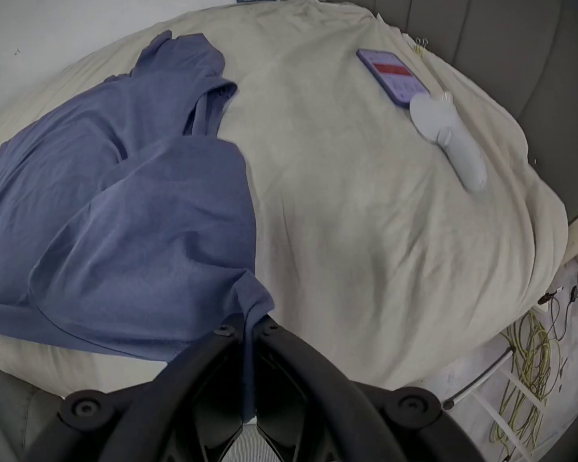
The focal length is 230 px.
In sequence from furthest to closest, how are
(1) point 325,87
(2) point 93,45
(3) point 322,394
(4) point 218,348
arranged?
(2) point 93,45 > (1) point 325,87 > (4) point 218,348 > (3) point 322,394

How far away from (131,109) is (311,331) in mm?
329

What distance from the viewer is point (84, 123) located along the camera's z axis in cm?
22.2

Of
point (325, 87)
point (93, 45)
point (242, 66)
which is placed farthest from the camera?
point (93, 45)

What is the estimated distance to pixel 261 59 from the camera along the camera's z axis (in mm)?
291

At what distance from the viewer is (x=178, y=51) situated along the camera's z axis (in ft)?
0.93

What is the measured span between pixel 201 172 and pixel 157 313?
11.7 cm

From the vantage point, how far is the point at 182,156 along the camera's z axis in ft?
0.58

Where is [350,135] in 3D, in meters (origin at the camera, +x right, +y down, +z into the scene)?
(0.066, -0.098, 0.220)

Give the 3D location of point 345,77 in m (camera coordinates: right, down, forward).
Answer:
(0.088, -0.215, 0.272)

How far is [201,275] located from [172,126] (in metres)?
0.18

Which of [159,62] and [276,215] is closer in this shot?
[276,215]

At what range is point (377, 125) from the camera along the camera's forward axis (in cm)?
22.9

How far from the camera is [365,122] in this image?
23.1cm

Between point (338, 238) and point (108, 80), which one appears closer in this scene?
point (338, 238)

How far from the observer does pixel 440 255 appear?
0.548 feet

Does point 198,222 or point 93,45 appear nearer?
point 198,222

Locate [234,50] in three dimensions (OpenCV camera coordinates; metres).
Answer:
(-0.086, -0.325, 0.316)

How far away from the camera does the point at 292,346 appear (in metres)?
0.08

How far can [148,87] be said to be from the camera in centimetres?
24.5

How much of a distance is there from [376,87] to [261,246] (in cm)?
27.5

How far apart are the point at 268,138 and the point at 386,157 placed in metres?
0.12

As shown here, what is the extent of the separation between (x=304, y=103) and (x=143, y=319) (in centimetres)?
27.1
